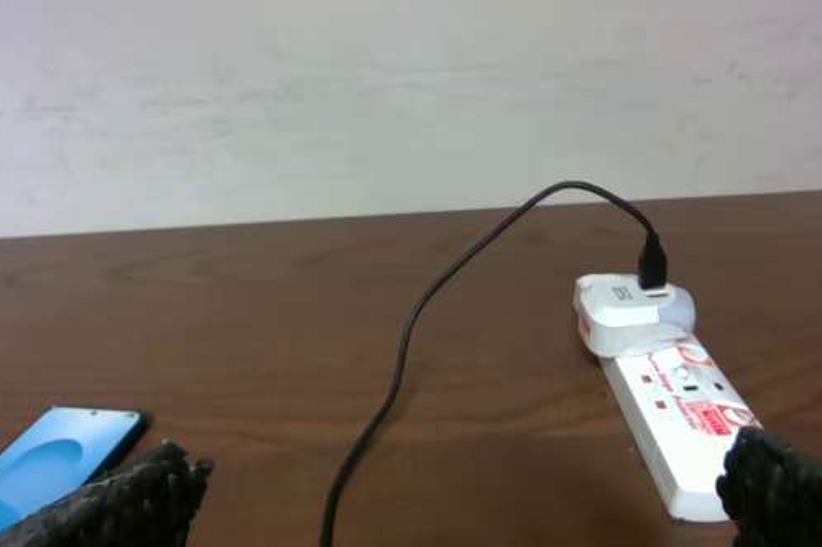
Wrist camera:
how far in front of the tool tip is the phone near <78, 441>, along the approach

Ignoring sideways offset, the phone near <78, 441> is ahead of the fingertips along the tool axis by 18.6 centimetres.

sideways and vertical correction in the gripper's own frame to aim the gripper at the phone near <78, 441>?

To center the phone near <78, 441> on the tool axis, the gripper moves 22.8 centimetres to the left and 14.8 centimetres down.

